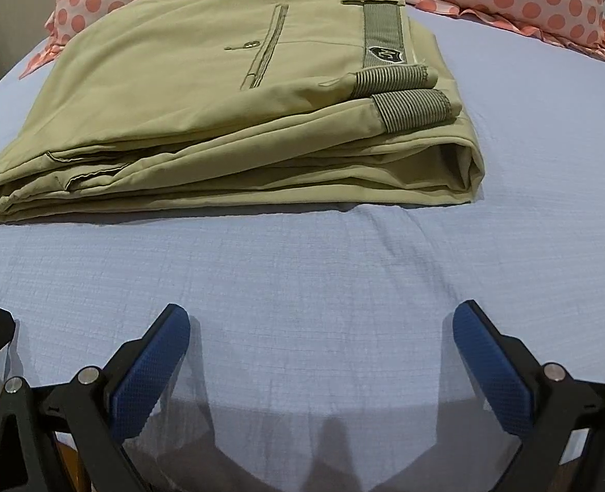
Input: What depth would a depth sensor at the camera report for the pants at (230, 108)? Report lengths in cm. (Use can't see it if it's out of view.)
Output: about 12.2 centimetres
